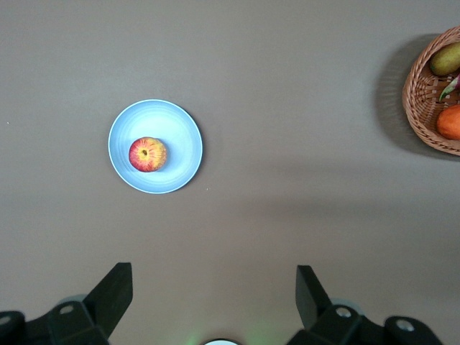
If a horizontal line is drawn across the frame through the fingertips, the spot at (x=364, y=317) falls below it.
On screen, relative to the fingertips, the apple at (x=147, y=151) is higher.
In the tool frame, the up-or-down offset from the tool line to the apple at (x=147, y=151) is 76 mm up.
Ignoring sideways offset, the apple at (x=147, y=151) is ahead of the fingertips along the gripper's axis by 394 mm.
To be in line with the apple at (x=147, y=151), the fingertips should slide 158 mm to the left.
